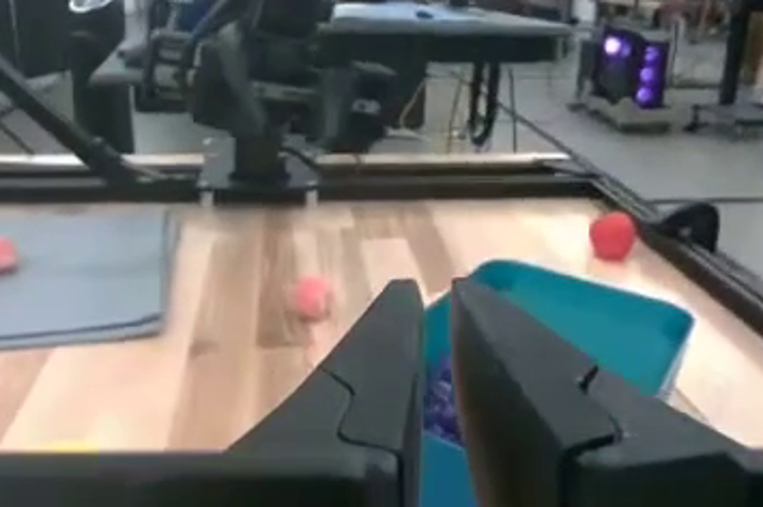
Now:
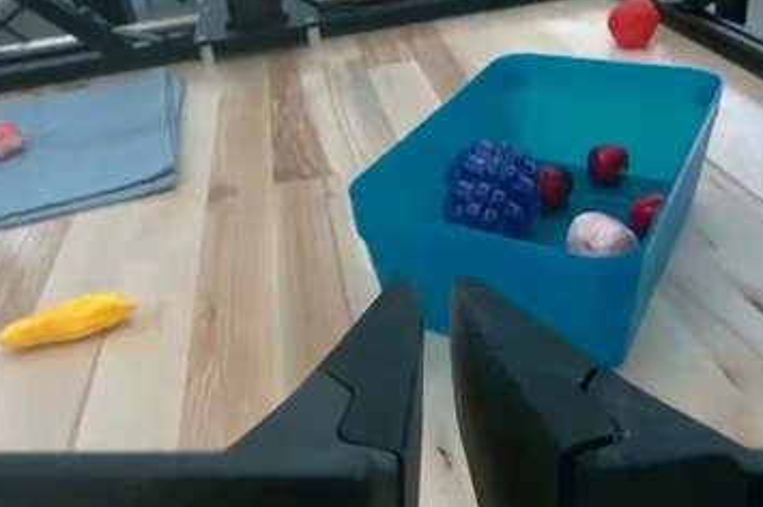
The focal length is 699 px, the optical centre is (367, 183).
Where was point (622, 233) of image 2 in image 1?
hidden
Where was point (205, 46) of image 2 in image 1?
[206, 192]
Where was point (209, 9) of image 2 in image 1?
[216, 155]
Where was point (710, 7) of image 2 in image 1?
[685, 231]
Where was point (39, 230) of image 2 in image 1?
[16, 360]
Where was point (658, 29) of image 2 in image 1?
[635, 245]
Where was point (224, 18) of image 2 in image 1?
[229, 167]
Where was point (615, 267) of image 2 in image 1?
hidden
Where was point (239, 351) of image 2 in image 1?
out of view
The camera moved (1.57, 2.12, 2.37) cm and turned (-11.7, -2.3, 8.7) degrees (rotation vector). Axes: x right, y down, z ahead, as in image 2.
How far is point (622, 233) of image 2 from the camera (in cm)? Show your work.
In image 1: hidden, so can't triangulate
Estimated depth ≈ 31.6 cm
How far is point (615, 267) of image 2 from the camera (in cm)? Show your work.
In image 1: hidden, so can't triangulate
Estimated depth ≈ 24.6 cm
